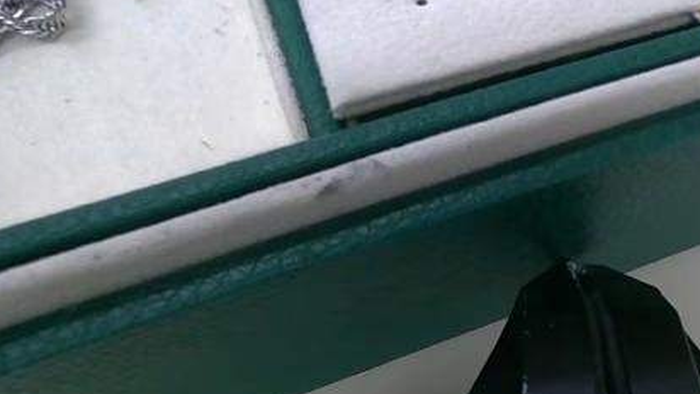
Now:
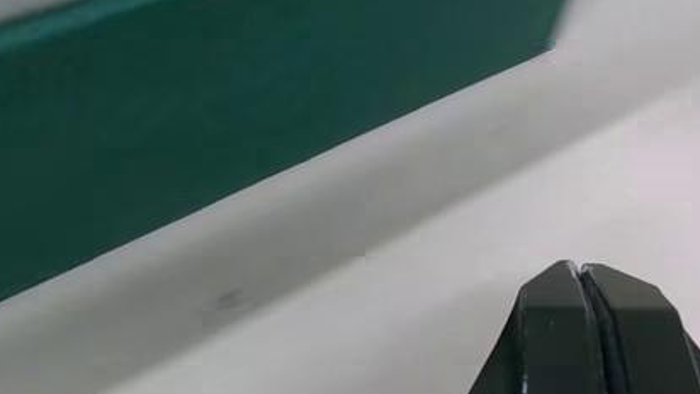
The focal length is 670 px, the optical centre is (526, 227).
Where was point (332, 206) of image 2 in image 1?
hidden
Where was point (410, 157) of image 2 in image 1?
hidden
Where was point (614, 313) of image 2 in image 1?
on the gripper
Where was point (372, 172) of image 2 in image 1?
hidden
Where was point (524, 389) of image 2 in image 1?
on the gripper
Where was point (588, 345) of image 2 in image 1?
on the gripper
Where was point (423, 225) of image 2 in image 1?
out of view
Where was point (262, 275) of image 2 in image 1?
out of view
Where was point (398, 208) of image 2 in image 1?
out of view
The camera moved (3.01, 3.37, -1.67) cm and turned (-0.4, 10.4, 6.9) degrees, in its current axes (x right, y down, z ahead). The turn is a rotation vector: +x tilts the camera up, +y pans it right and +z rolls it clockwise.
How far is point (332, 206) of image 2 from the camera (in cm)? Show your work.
Match in image 1: hidden, so can't triangulate
Estimated depth ≈ 14.0 cm
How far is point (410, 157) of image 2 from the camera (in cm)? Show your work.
Match in image 1: hidden, so can't triangulate
Estimated depth ≈ 14.9 cm
